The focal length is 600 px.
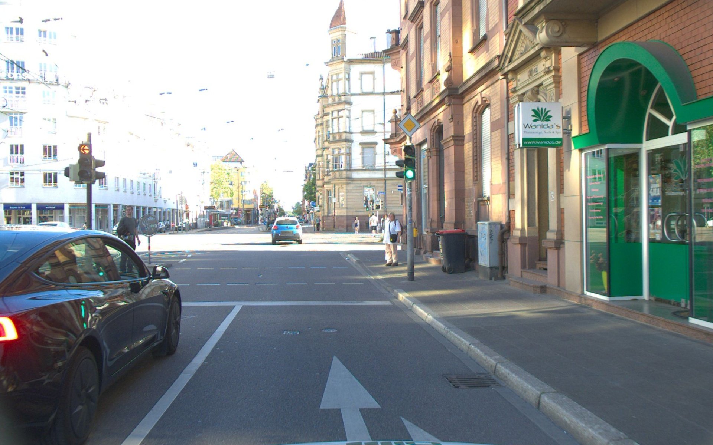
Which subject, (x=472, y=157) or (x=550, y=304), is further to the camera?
(x=472, y=157)

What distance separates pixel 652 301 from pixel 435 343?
141 inches

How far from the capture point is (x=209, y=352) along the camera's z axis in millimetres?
7079

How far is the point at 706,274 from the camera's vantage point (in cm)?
712

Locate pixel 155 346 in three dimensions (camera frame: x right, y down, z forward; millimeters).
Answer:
(-2189, 1287, 6340)

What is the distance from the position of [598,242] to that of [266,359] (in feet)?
19.1

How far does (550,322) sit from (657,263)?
6.55ft

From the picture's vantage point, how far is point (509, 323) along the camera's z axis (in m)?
8.36

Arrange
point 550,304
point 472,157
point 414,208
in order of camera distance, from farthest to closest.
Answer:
point 414,208, point 472,157, point 550,304

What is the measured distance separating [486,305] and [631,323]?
8.43ft

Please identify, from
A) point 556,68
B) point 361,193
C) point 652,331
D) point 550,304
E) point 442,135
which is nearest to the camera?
point 652,331

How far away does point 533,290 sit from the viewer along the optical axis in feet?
37.0

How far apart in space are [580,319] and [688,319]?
4.86 feet

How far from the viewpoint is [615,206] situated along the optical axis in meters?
8.87

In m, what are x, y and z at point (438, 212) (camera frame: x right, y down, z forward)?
(2.49, -0.21, 19.61)

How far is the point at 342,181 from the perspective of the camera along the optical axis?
64.7 m

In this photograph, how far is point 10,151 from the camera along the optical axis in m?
62.2

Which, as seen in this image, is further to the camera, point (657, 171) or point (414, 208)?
point (414, 208)

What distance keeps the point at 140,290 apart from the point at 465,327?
4.51 metres

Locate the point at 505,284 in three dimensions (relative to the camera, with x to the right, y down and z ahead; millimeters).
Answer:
(3035, 1331, 12712)

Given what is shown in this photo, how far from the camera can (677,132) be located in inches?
325

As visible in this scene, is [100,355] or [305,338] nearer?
[100,355]

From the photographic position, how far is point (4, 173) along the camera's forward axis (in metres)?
62.0
